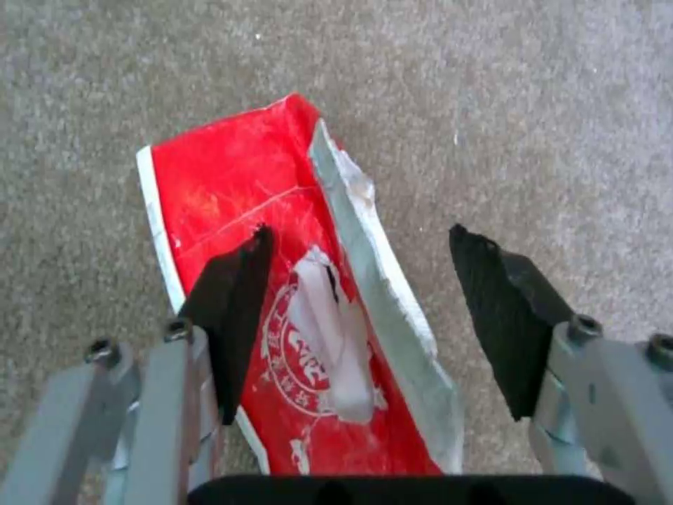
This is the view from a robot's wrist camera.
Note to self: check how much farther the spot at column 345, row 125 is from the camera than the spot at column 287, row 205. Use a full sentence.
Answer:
Measured from the camera, the spot at column 345, row 125 sits behind the spot at column 287, row 205 by 2.6 cm.
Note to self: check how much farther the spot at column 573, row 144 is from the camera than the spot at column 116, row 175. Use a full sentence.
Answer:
Measured from the camera, the spot at column 573, row 144 sits behind the spot at column 116, row 175 by 6.1 cm.
